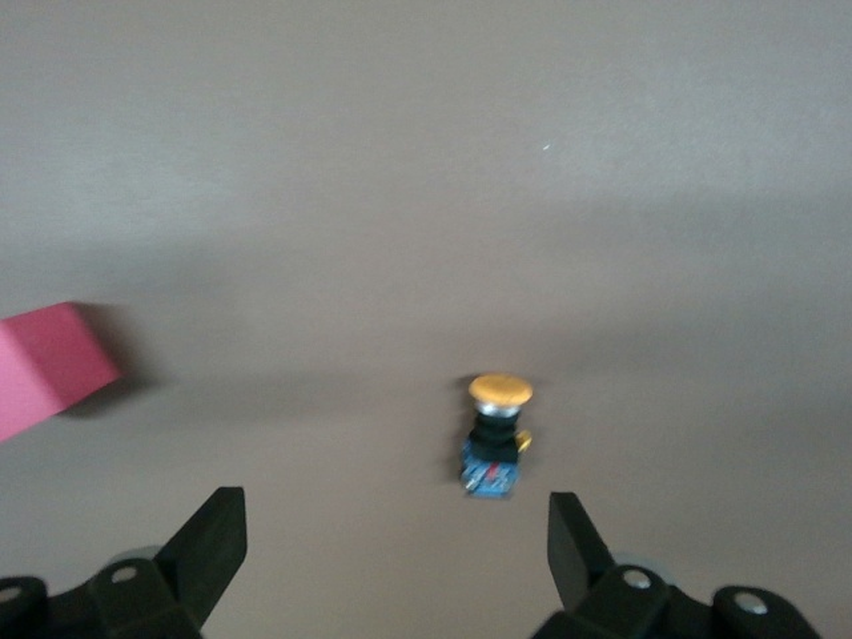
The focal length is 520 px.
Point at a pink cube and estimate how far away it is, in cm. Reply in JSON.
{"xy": [48, 368], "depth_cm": 29.4}
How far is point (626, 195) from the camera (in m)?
0.327
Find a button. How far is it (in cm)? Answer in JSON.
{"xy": [495, 451], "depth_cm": 33.2}
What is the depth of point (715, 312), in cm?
34.6
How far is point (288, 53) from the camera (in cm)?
30.2
